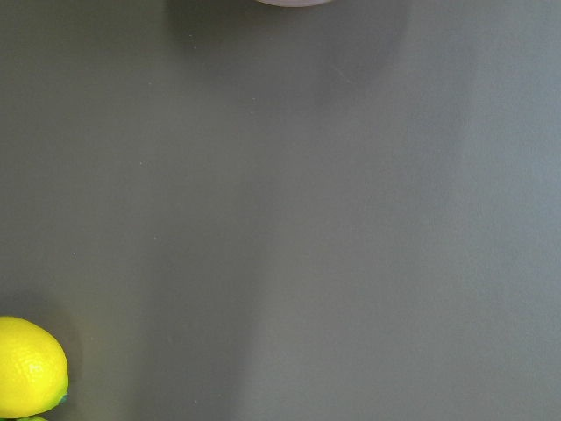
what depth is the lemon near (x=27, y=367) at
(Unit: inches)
11.9in.
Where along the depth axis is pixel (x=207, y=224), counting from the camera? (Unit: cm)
34.3cm.
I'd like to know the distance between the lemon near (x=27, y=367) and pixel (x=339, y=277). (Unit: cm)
24.9cm.
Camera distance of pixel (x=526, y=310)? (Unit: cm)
32.3cm.
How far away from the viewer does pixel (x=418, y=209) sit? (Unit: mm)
332mm.
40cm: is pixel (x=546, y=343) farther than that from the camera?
No.
